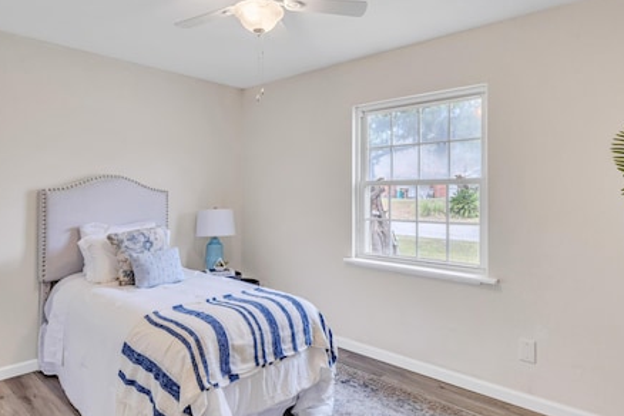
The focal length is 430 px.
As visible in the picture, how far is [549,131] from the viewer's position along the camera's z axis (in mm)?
2622

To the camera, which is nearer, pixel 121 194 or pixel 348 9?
pixel 348 9

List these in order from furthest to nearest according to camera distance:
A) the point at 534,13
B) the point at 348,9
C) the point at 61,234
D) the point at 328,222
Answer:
1. the point at 328,222
2. the point at 61,234
3. the point at 534,13
4. the point at 348,9

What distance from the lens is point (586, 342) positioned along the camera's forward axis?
2.52 m

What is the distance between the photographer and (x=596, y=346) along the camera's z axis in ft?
8.18

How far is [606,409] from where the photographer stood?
2472 mm

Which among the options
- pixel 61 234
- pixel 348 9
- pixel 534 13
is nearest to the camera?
pixel 348 9

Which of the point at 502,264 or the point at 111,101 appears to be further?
the point at 111,101

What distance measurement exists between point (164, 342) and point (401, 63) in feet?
8.35

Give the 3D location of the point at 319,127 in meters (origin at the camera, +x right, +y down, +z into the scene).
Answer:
(0.06, -0.72, 3.80)

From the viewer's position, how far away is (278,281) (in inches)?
165

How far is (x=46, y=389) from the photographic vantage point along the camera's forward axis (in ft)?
9.31

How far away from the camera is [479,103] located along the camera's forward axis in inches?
117

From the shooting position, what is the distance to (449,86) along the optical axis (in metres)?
3.01

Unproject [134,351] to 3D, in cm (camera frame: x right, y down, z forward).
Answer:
(-86, 69, 208)

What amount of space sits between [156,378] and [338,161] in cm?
228

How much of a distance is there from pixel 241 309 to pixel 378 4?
1909 millimetres

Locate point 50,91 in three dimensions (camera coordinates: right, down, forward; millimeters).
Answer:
(-1961, -871, 3129)

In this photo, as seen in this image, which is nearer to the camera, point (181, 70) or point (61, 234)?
point (61, 234)

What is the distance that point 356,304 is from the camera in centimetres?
359

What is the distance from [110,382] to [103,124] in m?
2.10

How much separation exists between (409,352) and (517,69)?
211cm

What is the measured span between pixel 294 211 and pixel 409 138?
50.6 inches
